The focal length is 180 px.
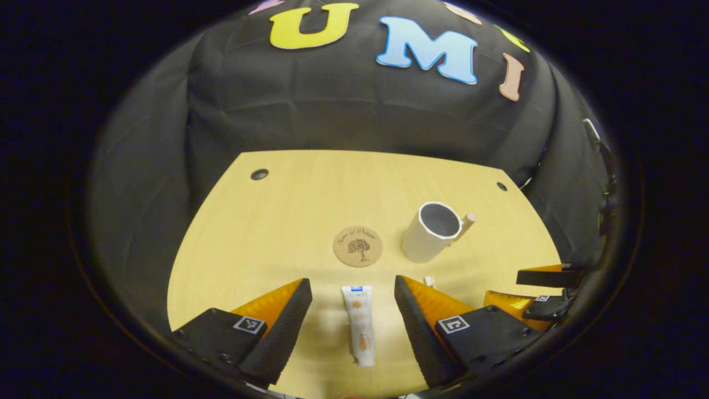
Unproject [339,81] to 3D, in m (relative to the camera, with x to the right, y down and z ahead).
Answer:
(-0.051, -0.471, 0.472)

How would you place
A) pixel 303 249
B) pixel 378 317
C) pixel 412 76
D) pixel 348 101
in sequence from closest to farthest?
pixel 378 317
pixel 303 249
pixel 412 76
pixel 348 101

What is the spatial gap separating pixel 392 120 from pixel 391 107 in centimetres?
5.8

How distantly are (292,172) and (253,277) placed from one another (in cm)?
35.1

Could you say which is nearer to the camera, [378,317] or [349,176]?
[378,317]

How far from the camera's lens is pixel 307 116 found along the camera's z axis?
59.4 cm

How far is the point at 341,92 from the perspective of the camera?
1.670 ft

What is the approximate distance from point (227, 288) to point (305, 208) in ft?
0.883

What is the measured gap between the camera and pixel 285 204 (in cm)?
39.7

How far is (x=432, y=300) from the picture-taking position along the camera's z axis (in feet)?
0.308

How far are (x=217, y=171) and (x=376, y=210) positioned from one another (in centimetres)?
100.1

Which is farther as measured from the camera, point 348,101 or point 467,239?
point 348,101

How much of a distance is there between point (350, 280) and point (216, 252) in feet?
0.956

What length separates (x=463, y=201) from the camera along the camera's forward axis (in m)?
0.456

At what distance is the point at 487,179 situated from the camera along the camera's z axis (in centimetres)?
56.9

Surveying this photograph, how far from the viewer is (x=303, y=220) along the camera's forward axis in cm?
36.8

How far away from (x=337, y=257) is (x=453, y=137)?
678 millimetres

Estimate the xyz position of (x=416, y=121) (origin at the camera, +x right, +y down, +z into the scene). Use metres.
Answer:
(0.231, -0.338, 0.567)

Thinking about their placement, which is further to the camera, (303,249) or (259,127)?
(259,127)

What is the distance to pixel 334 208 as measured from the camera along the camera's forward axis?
402 millimetres

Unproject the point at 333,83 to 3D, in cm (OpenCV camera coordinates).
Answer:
(-7.5, -46.7, 48.0)

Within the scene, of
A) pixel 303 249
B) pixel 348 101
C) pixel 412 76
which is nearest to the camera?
pixel 303 249

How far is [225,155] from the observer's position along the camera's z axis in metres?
0.739
